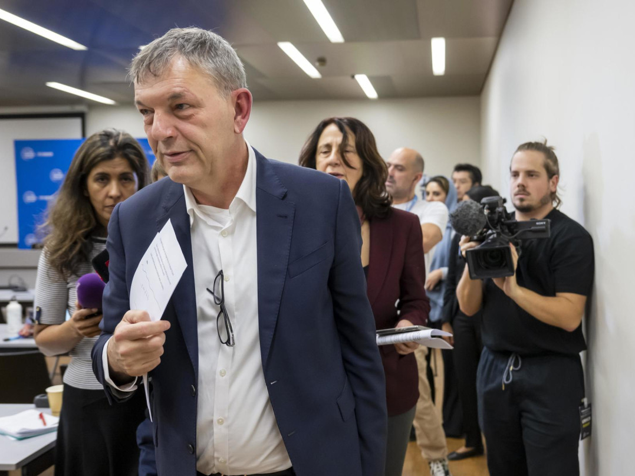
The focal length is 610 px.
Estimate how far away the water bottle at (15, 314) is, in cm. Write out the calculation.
Edges: (12, 297), (15, 336)
Actual size ~ 27.9 cm
Apparent size = sqrt((15 - 12)**2 + (336 - 297)**2) = 39 px
Depth = focal length * actual size / apparent size = 610 * 27.9 / 39 = 436.4 cm
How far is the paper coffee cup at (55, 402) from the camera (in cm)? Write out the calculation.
Edges: (55, 385), (55, 416)
Actual size ~ 12.2 cm
Apparent size = 416 - 385 = 31 px
Depth = focal length * actual size / apparent size = 610 * 12.2 / 31 = 240.1 cm
